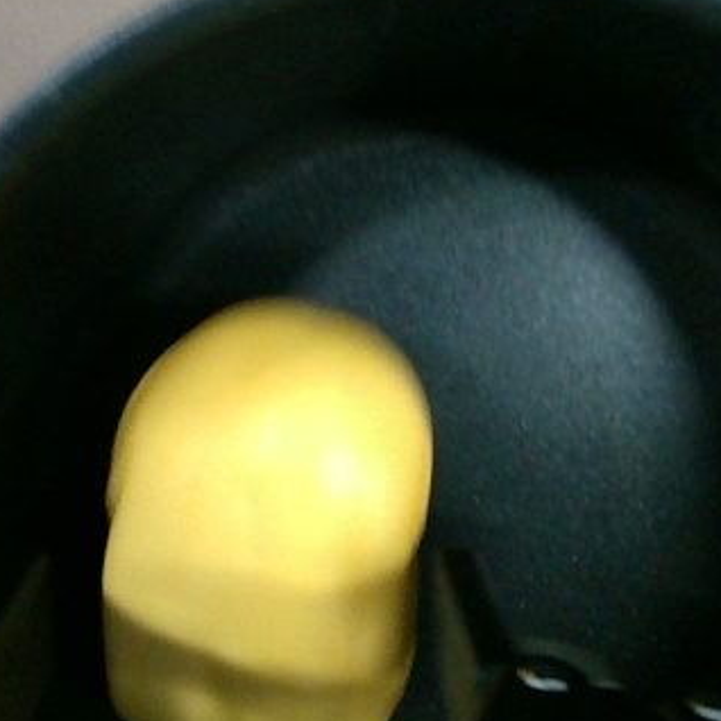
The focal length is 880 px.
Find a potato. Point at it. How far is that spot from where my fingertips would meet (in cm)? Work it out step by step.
Where the fingertips would meet: pixel (242, 586), depth ≈ 16.4 cm
Potato: pixel (268, 522), depth ≈ 14.1 cm
Ahead = object depth - fingertip depth = 14.1 - 16.4 = -2.3 cm
Right of the fingertips ≈ 0.6 cm
Down from the fingertips ≈ -1.9 cm
Distance = √(ahead² + right² + down²) = √((-2.3)² + 0.6² + (-1.9)²) = 3.0 cm
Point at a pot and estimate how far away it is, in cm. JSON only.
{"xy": [590, 402], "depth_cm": 18.7}
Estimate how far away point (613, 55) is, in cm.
12.4
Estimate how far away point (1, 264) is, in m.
0.137
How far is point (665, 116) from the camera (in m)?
0.140
